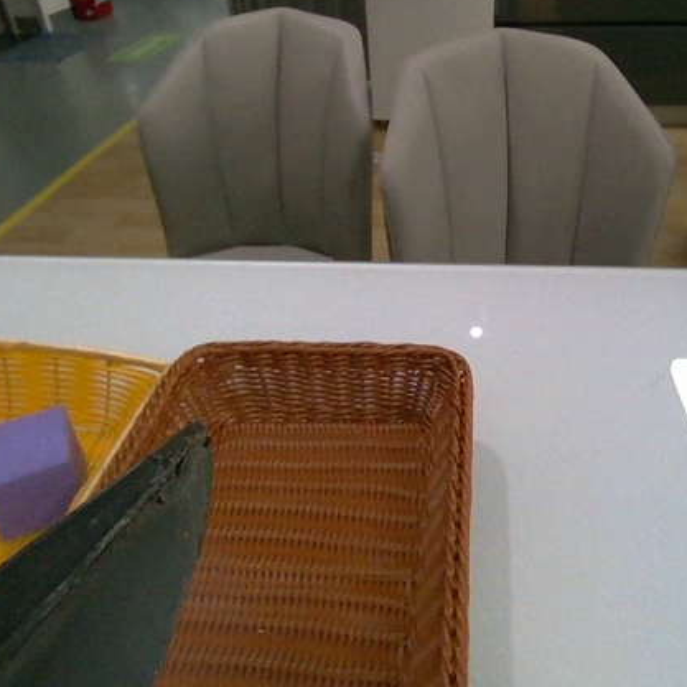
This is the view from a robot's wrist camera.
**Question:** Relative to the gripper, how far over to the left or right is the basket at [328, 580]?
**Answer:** It comes to 76 millimeters left.

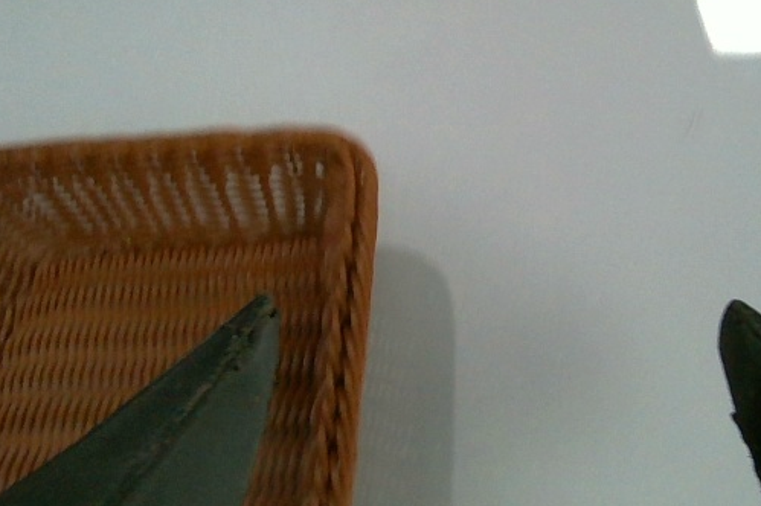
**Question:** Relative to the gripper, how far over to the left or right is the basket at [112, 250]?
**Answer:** It comes to 201 millimeters left.

